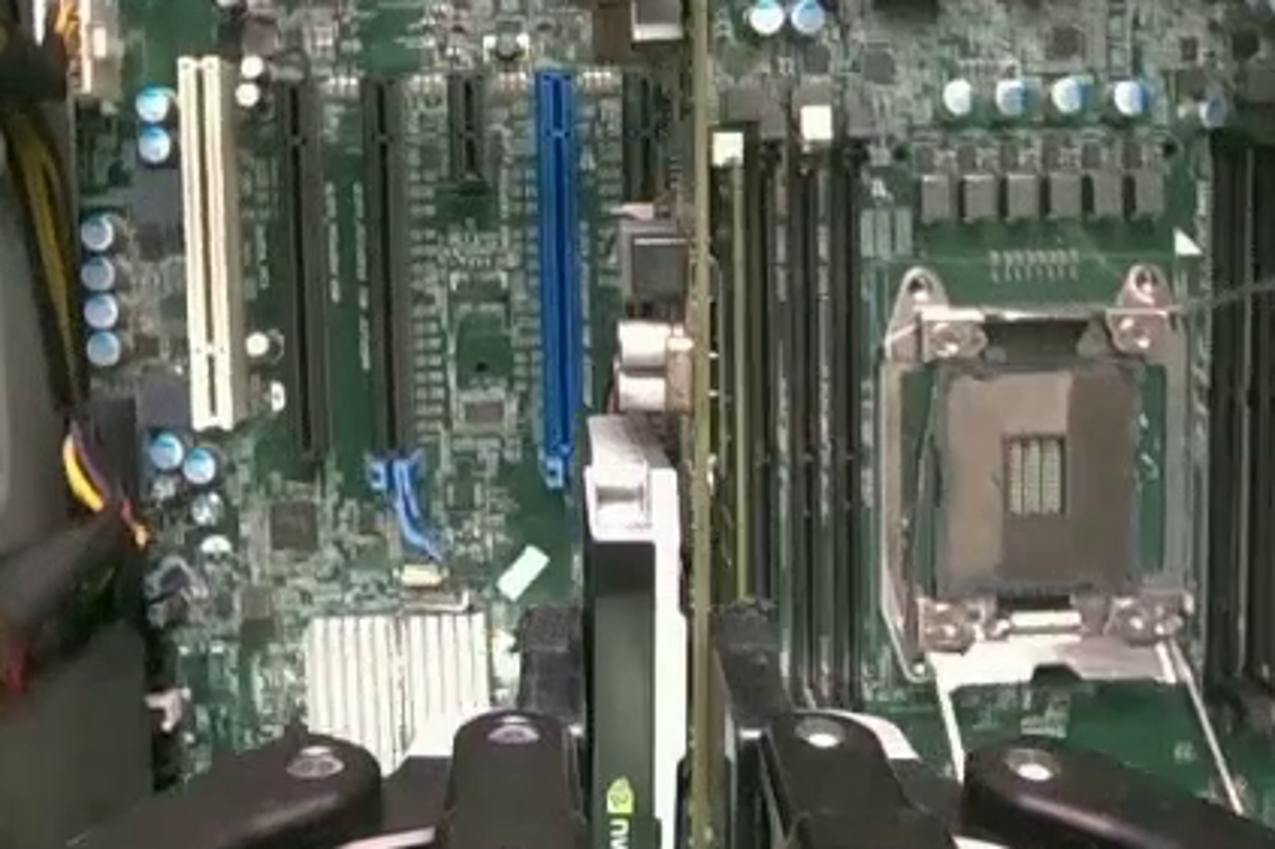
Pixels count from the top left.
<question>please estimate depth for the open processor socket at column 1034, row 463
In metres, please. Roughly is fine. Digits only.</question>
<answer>0.29</answer>
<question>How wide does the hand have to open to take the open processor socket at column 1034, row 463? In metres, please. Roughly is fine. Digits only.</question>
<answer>0.08</answer>
